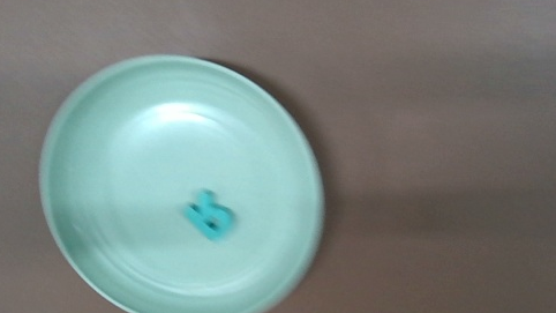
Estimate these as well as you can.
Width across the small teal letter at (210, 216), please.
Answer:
The small teal letter at (210, 216): about 3.3 cm.
